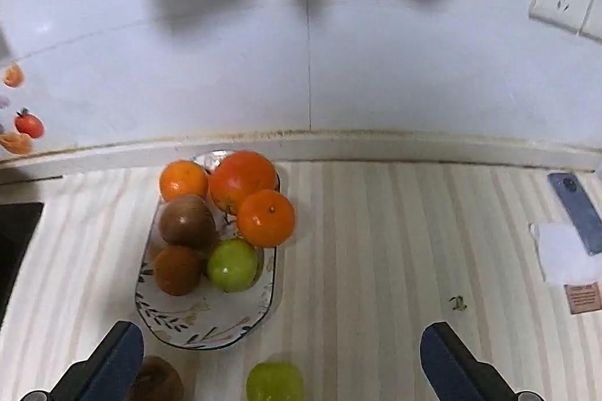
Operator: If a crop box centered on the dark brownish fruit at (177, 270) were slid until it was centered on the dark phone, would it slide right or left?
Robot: Right.
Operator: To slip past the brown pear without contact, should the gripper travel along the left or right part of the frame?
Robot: Right.
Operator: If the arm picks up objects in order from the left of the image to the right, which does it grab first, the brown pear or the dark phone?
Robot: The brown pear.
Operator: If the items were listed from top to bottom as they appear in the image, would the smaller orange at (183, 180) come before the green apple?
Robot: Yes.
